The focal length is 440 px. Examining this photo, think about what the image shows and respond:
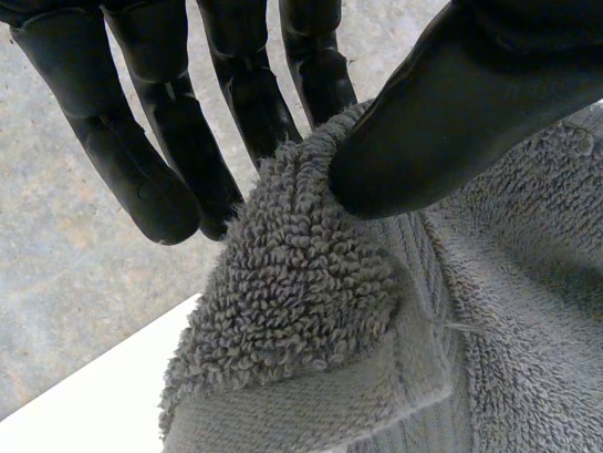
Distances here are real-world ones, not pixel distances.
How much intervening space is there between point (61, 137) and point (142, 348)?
0.28m

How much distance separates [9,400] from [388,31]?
0.73 m

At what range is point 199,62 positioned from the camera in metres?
0.57

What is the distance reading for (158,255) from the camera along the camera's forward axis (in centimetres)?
57.7

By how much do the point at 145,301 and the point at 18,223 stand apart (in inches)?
7.13

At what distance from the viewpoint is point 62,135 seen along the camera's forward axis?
524 millimetres

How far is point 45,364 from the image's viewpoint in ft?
1.78

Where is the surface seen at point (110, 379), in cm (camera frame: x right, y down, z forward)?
(-22.4, 17.9, 49.5)

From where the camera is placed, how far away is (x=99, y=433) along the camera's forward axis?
413mm

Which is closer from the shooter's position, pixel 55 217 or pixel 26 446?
pixel 26 446

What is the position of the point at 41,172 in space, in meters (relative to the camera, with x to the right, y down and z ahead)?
(-0.316, -0.066, 0.520)

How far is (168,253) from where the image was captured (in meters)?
0.58

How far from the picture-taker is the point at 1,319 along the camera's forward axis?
0.52 m

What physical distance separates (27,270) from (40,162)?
0.443 ft

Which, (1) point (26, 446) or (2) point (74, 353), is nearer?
(1) point (26, 446)

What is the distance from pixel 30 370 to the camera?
21.13 inches

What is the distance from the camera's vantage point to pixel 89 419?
1.457 feet

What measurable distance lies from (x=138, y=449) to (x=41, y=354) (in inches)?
10.22

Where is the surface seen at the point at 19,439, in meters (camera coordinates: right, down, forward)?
(-0.319, 0.240, 0.470)

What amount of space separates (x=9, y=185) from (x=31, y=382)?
0.25 metres

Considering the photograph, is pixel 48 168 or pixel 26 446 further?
pixel 48 168
